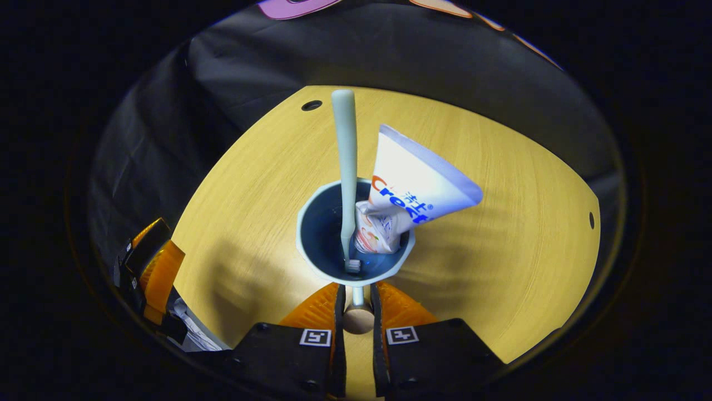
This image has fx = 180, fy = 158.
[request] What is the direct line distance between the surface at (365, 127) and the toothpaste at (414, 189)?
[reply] 28.2 centimeters
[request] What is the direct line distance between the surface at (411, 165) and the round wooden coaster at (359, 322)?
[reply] 10.9 centimeters
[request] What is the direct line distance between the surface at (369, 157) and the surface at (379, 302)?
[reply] 22.9 centimeters
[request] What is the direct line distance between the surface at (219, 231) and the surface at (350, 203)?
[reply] 28.9 centimeters
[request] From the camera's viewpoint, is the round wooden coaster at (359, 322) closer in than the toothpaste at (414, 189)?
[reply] no
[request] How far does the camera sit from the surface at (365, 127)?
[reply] 30.1 centimeters
